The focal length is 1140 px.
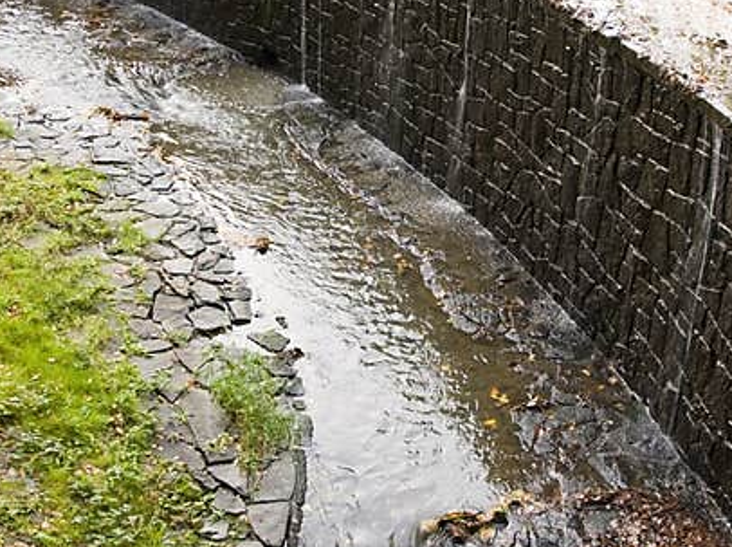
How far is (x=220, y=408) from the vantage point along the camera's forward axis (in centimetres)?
545

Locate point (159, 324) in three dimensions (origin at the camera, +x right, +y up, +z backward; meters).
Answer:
(-1.09, -0.27, -5.98)

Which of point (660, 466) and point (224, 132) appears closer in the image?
point (660, 466)

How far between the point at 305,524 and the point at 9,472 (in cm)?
132

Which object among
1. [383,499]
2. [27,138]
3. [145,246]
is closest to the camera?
[383,499]

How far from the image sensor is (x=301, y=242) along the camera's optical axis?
7.49m

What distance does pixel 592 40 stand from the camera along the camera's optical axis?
6.40 m

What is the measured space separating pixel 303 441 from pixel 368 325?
1.21 meters

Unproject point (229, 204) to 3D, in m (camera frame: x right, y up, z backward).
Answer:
(-0.95, 0.48, -7.93)

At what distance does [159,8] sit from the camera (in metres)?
11.7

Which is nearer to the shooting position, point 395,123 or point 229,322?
point 229,322

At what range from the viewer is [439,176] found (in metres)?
8.29

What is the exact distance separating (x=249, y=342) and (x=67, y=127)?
2952mm

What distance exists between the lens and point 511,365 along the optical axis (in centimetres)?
632

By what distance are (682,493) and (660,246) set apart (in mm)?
1281

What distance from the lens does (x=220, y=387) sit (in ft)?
18.2

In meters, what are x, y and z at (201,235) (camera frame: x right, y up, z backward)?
(-1.01, 0.23, -6.98)

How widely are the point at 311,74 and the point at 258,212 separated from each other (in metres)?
2.43

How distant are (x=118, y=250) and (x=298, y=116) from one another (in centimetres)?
321

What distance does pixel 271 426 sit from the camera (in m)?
5.43

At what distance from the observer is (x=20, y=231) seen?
21.4 feet

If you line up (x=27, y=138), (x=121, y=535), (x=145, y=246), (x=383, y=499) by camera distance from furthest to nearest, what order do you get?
(x=27, y=138) → (x=145, y=246) → (x=383, y=499) → (x=121, y=535)

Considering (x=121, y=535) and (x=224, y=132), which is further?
(x=224, y=132)
